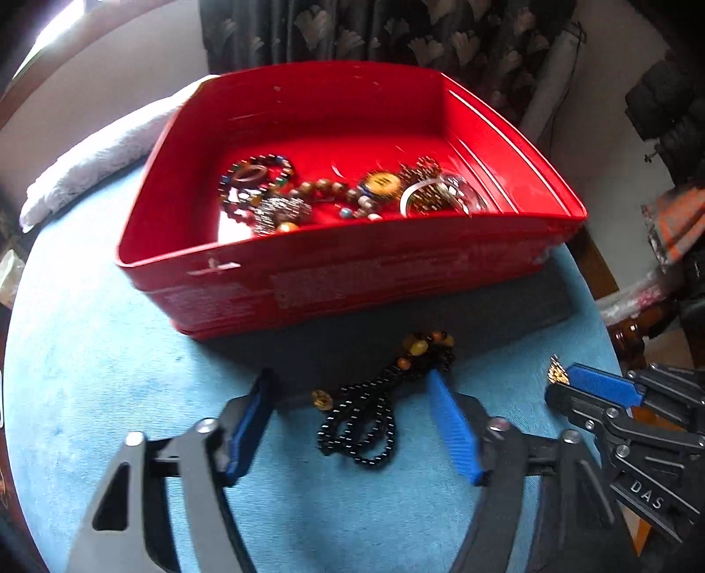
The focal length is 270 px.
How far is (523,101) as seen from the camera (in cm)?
71.2

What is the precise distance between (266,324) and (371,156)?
0.171 metres

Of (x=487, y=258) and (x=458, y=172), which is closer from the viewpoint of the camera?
(x=487, y=258)

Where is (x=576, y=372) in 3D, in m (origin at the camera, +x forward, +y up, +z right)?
(0.120, -0.045, 0.139)

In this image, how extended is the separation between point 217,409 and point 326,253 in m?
0.091

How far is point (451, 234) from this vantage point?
99 mm

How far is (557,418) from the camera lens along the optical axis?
0.121 m

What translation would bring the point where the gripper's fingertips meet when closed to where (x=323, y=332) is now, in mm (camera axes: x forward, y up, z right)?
(5, 18, -14)

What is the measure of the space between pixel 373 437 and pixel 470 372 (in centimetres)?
6.3

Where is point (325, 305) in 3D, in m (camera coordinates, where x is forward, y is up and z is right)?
(0.124, -0.003, -0.012)

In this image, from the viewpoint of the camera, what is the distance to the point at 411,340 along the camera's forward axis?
0.403ft

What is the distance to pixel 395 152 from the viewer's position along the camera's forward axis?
0.717 ft

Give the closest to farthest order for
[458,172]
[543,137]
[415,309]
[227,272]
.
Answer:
[227,272] → [415,309] → [458,172] → [543,137]

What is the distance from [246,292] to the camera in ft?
0.320

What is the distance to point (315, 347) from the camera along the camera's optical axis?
5.16 inches

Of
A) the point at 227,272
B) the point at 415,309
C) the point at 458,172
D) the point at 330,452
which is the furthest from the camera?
the point at 458,172

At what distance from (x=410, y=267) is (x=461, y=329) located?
0.184 feet

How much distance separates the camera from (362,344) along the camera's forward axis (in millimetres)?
135

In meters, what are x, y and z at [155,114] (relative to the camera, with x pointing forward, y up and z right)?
(0.174, 0.194, -0.206)

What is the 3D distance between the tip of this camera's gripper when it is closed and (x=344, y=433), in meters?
0.033

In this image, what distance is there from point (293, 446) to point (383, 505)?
5.1 centimetres

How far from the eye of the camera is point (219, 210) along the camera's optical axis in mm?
166

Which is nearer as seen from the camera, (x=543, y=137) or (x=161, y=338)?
(x=161, y=338)

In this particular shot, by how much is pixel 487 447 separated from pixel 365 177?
18.2 cm

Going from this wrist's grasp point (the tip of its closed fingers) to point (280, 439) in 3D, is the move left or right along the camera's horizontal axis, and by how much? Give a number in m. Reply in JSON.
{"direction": "left", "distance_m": 0.033}

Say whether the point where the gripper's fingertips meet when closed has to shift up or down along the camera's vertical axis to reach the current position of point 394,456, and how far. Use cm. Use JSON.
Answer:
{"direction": "down", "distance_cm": 3.8}

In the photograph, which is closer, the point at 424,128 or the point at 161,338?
the point at 161,338
